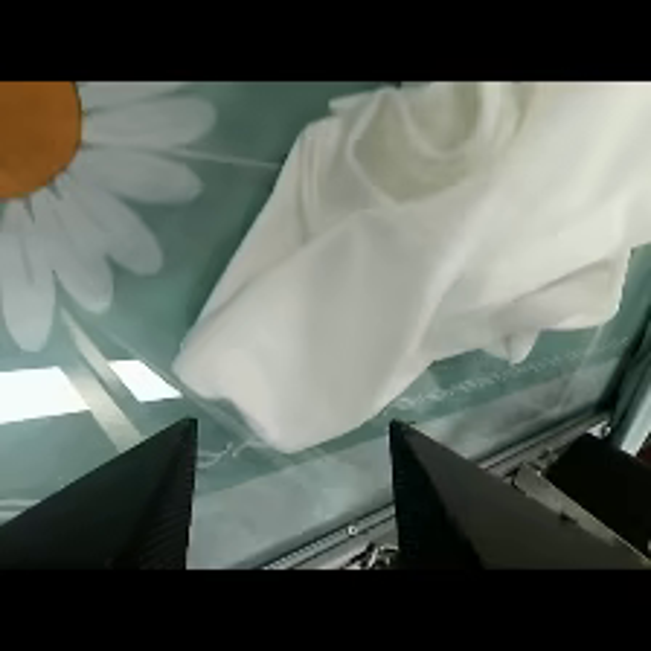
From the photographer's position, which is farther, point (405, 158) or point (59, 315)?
point (405, 158)

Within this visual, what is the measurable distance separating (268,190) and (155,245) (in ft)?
0.15

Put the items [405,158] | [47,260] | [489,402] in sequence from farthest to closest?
[489,402] > [405,158] > [47,260]

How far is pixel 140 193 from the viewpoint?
0.647 ft

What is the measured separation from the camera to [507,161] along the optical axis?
333 millimetres

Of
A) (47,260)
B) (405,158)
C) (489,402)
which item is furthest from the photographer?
(489,402)

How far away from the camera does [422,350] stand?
1.152 ft

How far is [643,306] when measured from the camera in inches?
24.13

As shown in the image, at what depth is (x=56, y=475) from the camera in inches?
8.56

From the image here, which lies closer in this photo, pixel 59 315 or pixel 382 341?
pixel 59 315

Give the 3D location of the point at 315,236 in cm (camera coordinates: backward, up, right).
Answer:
(-25.8, 3.7, 0.4)

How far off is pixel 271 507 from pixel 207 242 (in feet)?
0.48

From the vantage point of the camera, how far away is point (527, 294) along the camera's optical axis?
0.42 m

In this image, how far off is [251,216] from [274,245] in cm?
1.7

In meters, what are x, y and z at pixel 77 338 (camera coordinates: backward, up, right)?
(-0.201, -0.001, -0.065)

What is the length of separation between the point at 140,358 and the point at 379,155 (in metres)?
0.12

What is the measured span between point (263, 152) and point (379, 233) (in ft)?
0.25

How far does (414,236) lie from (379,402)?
0.08 metres

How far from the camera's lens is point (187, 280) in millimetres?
222

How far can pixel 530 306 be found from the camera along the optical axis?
0.42 m

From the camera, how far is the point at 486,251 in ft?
1.17

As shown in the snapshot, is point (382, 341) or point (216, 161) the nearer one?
point (216, 161)

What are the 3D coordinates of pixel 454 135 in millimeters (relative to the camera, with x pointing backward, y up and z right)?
(-299, 87, 65)
